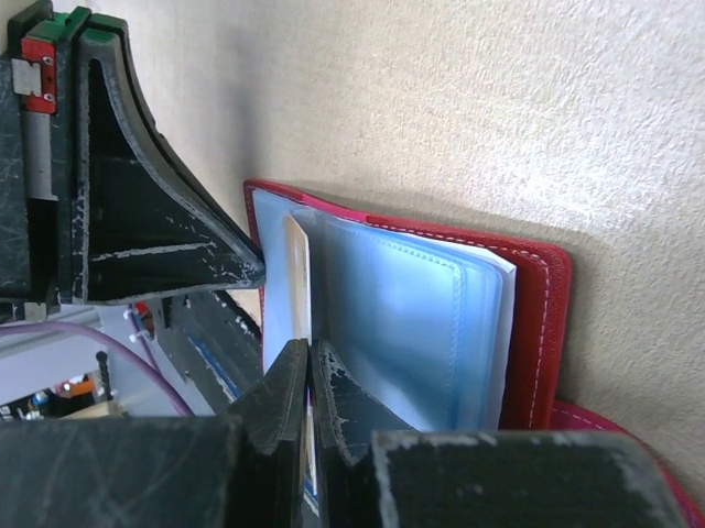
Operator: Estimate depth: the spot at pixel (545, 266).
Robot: approximately 11.2 cm
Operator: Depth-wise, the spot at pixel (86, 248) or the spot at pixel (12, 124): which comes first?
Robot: the spot at pixel (12, 124)
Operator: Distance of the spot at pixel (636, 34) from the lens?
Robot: approximately 9.2 cm
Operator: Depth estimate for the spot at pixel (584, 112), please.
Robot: approximately 10.2 cm
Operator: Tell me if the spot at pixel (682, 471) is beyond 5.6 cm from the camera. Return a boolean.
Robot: true
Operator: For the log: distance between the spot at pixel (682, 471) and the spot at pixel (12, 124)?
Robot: approximately 18.8 cm
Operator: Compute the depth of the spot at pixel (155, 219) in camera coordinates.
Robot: approximately 18.5 cm
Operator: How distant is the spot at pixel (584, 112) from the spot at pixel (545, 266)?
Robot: approximately 3.4 cm
